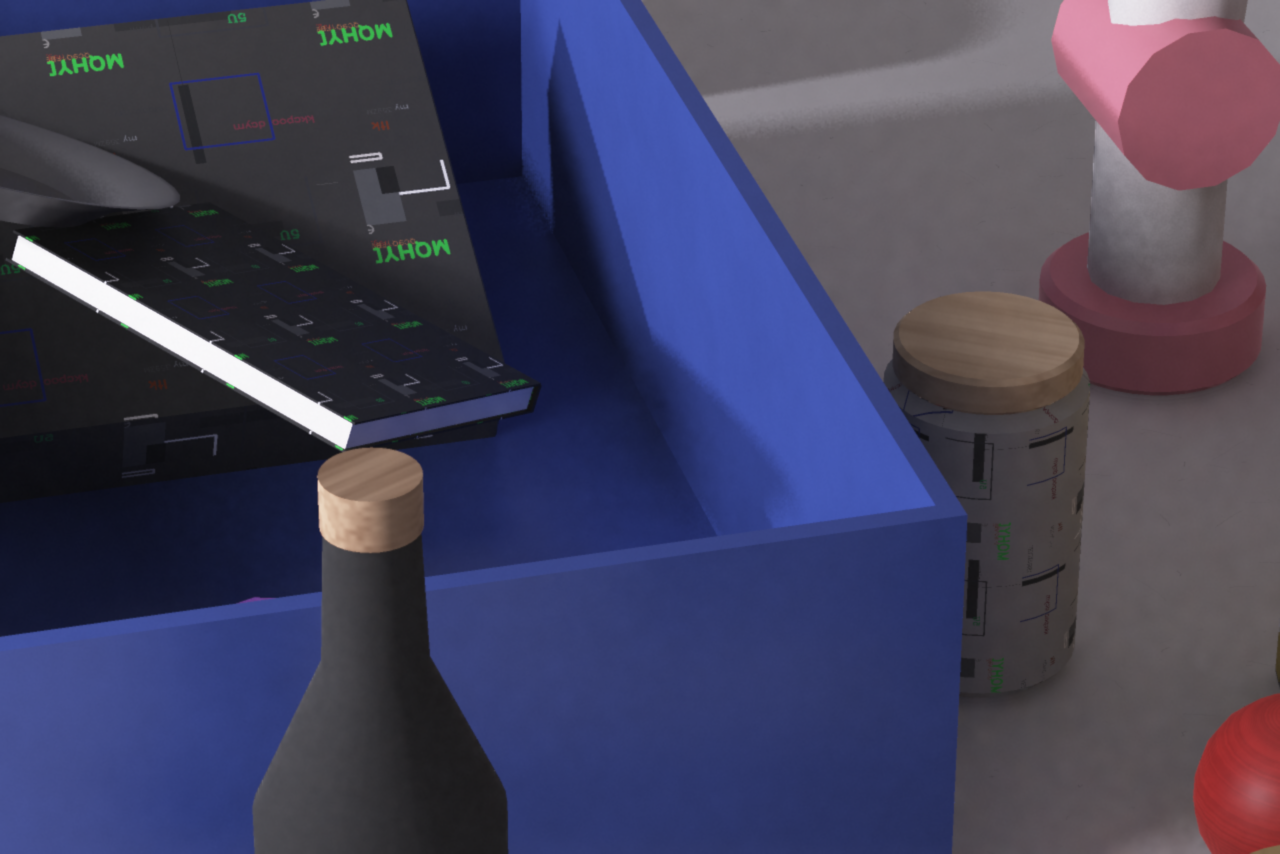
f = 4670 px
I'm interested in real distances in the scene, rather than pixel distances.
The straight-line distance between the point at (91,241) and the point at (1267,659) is 0.49 meters.
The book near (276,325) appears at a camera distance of 1.81 meters.
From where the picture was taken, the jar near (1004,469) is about 1.72 meters away.
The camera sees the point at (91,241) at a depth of 1.83 meters.
